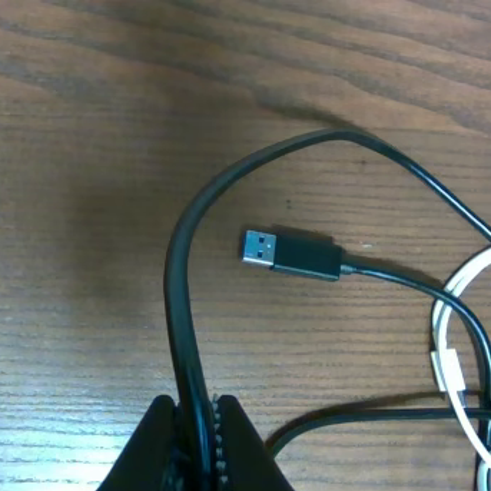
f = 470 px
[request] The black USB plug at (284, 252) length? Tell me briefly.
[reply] Roughly 1.7 inches.
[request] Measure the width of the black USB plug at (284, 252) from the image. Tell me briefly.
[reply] My estimate is 0.6 inches.
